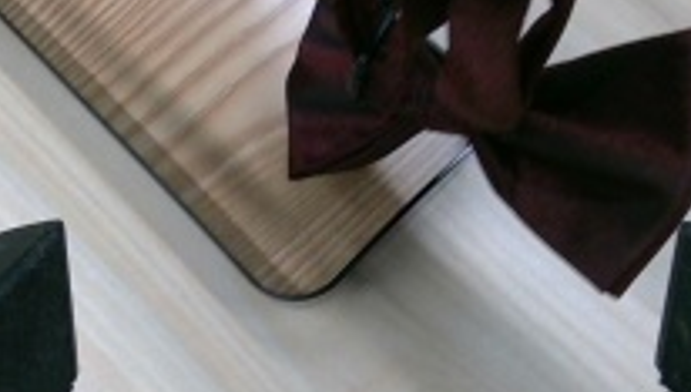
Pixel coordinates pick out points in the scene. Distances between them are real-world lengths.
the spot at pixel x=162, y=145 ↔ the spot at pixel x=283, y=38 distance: 60 mm
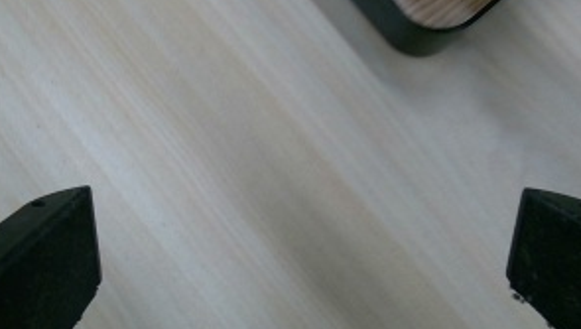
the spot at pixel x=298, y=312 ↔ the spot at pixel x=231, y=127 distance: 87 mm
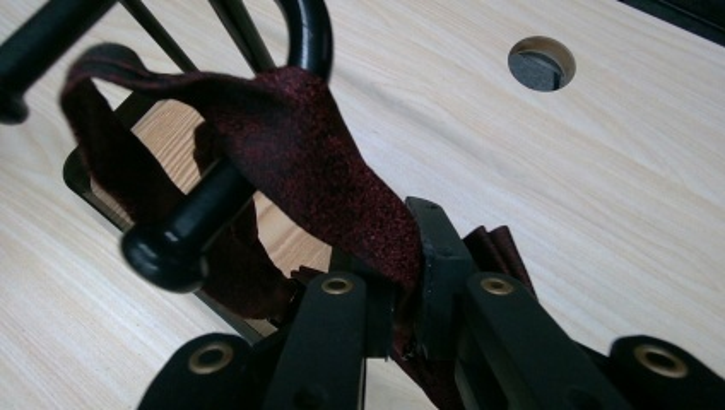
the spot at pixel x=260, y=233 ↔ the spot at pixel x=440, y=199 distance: 123 mm
